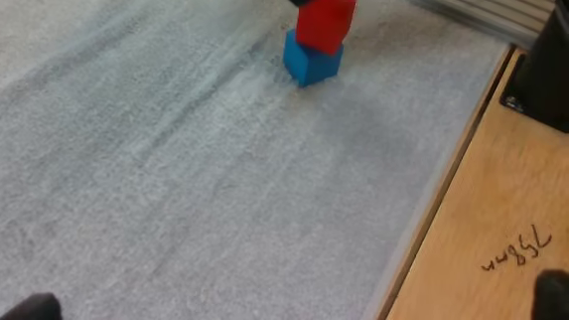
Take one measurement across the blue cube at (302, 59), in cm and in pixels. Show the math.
True size ≈ 5.6 cm
Opposite edges: (283, 53), (338, 70)
Size in pixels = √((338 − 283)² + (70 − 53)²) = 58 px
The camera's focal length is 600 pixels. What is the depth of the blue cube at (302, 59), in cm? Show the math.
Distance = focal length × true size ÷ size in pixels = 600 × 5.6 ÷ 58 = 57.9 cm
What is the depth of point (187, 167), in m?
0.515
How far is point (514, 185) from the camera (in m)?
0.525
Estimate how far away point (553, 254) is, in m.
0.483
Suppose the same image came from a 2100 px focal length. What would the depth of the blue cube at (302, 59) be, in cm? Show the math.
Distance = focal length × true size ÷ size in pixels = 2100 × 5.6 ÷ 58 = 202.8 cm
